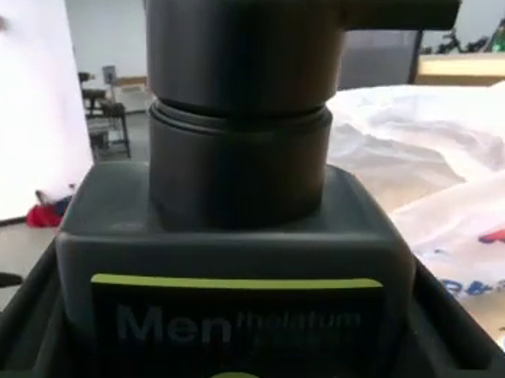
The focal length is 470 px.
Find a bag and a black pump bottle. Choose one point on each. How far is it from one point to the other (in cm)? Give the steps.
Bag: pixel (488, 162), depth ≈ 47.9 cm
Black pump bottle: pixel (238, 262), depth ≈ 7.8 cm
Gap across the image ≈ 31.1 cm
Depth gap = 47.9 − 7.8 = 40.1 cm
Total distance = √(gap across the image² + depth gap²) = √(31.1² + 40.1²) = 50.7 cm
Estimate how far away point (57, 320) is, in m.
0.09
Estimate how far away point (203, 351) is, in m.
0.08
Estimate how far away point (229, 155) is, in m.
0.07
